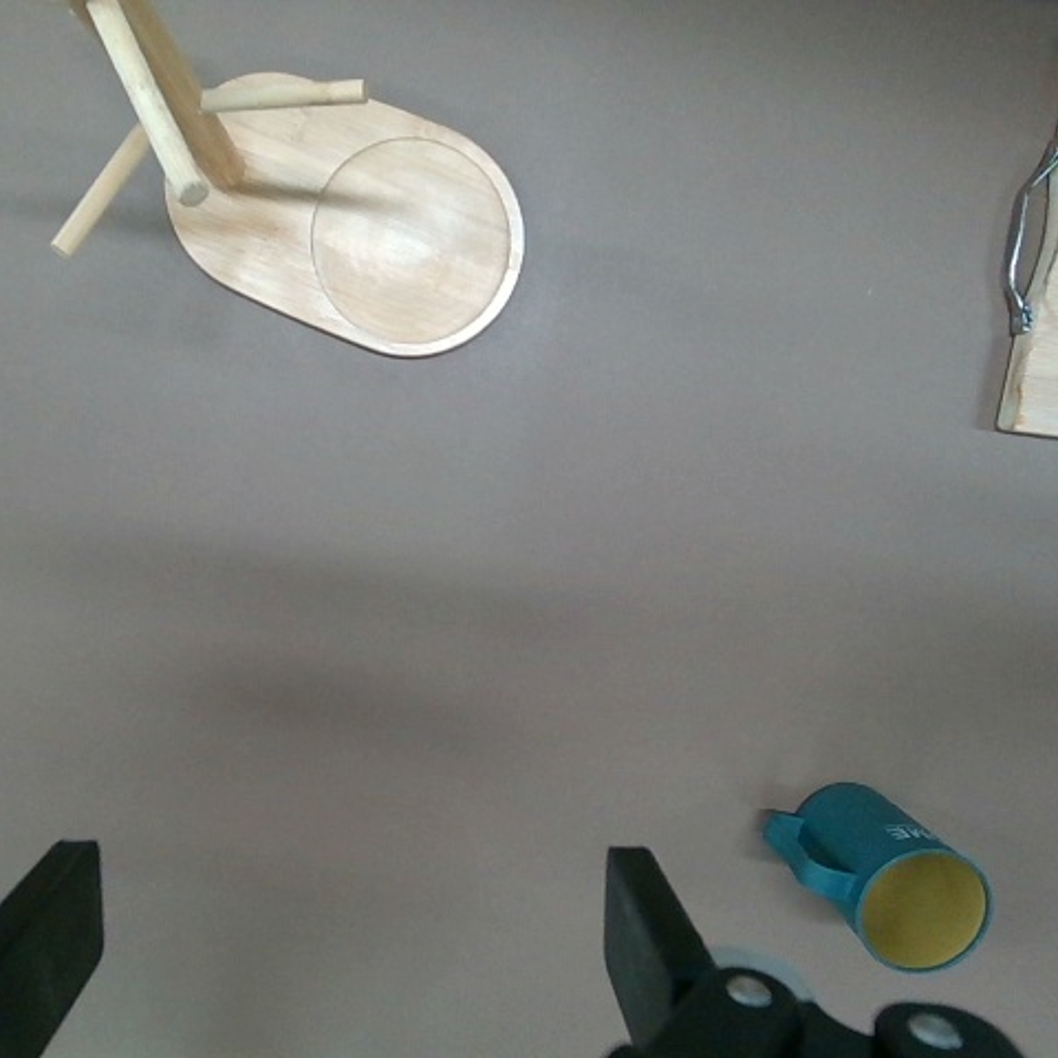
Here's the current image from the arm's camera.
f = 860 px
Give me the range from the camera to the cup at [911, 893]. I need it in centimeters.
~51.1 cm.
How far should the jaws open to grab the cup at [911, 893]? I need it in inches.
~2.8 in.
